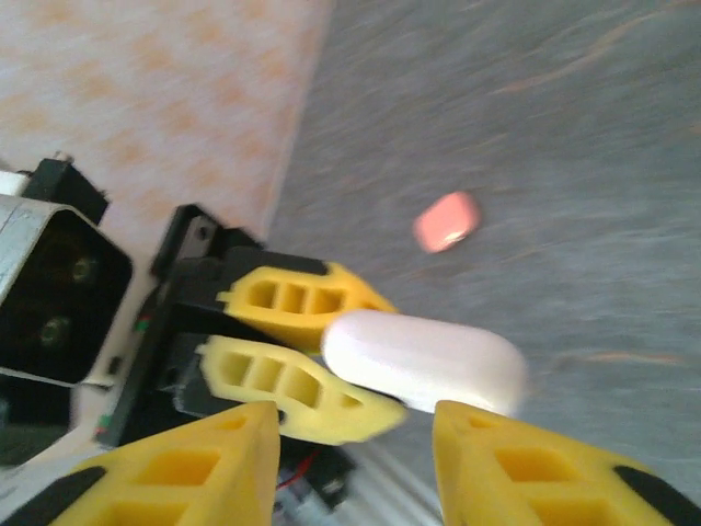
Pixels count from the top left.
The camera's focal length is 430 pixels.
The distance from the camera to point (137, 427) comes out to 14 cm.
The distance between the lens and the counter at pixel (592, 122) is 35 cm.
Of point (393, 511) and point (83, 238), the one in front from the camera's view is point (83, 238).
The camera is separated from point (34, 491) by 39 cm.
